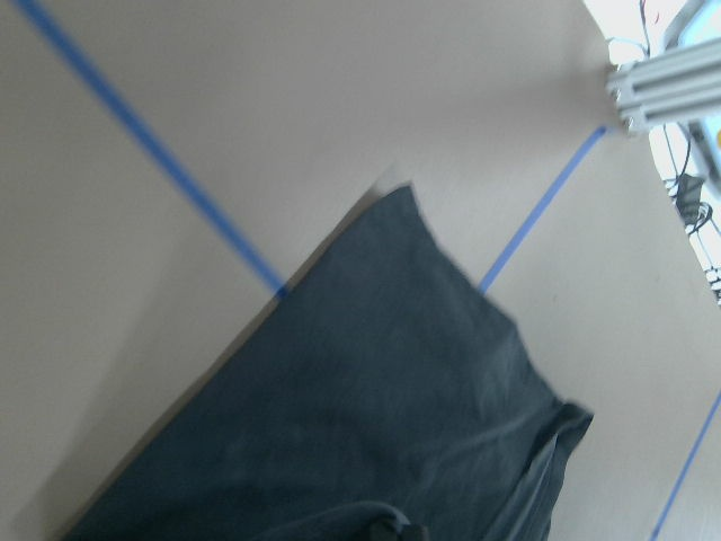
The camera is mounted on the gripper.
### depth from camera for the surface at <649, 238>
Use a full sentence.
In camera coordinates, the surface at <649, 238> has a depth of 56.3 cm.

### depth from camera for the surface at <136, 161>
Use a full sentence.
In camera coordinates, the surface at <136, 161> has a depth of 29.2 cm.

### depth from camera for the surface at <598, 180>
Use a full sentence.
In camera coordinates, the surface at <598, 180> has a depth of 51.2 cm.

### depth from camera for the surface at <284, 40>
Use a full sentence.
In camera coordinates, the surface at <284, 40> has a depth of 33.7 cm.

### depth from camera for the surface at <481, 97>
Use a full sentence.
In camera coordinates, the surface at <481, 97> has a depth of 42.8 cm.

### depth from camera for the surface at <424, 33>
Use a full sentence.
In camera coordinates, the surface at <424, 33> has a depth of 39.6 cm.

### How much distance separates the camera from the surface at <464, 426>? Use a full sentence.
The surface at <464, 426> is at a depth of 42.6 cm.

